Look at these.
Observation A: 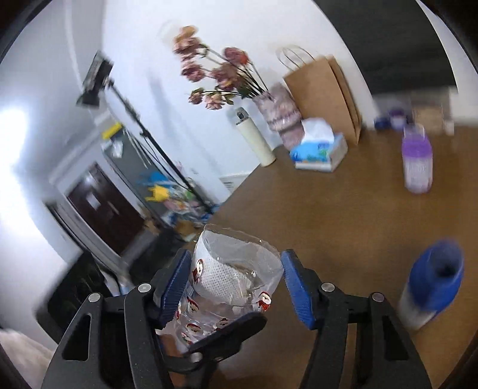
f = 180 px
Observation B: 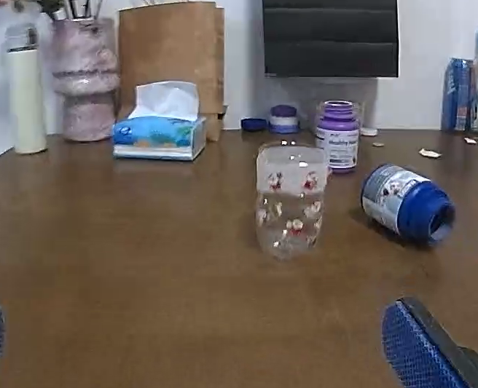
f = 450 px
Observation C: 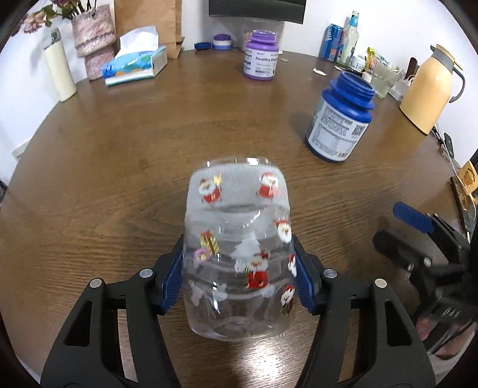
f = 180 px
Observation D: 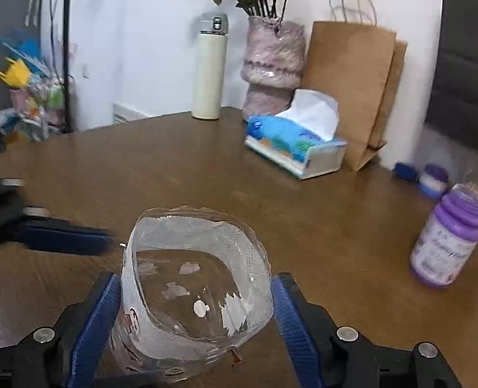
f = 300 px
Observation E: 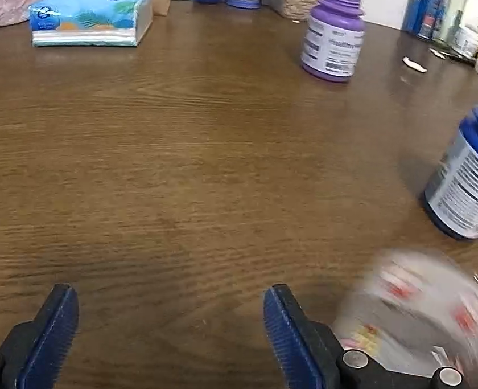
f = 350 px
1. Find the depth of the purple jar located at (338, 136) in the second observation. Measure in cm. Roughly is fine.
Around 62cm.
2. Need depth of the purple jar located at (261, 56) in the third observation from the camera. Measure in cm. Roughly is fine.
The purple jar located at (261, 56) in the third observation sits about 26cm away.
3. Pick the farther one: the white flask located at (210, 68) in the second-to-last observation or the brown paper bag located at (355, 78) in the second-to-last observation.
The white flask is farther.
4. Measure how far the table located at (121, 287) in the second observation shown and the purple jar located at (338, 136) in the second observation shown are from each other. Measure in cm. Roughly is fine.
That's roughly 39cm.
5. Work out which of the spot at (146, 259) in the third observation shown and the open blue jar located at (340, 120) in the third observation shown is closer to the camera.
The spot at (146, 259) in the third observation shown is in front.
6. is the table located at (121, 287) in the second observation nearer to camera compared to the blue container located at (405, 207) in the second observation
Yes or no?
yes
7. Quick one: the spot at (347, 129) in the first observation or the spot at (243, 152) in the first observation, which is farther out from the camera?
The farther one is the spot at (243, 152) in the first observation.
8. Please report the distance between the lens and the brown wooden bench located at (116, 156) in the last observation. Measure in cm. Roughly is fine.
Roughly 23cm.
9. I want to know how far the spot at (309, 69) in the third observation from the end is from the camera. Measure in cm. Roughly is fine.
The camera is 40cm from the spot at (309, 69) in the third observation from the end.
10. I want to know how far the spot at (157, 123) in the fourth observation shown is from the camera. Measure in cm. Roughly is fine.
Roughly 57cm from the viewpoint.
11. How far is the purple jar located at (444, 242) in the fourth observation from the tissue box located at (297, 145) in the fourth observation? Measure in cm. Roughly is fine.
Straight line: 24cm.
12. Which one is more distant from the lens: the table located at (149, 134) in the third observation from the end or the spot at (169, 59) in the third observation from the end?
Looks like the spot at (169, 59) in the third observation from the end.
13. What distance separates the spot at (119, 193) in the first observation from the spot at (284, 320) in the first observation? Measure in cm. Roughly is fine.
I get 411cm.
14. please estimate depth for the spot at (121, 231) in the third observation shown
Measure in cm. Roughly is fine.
14cm.
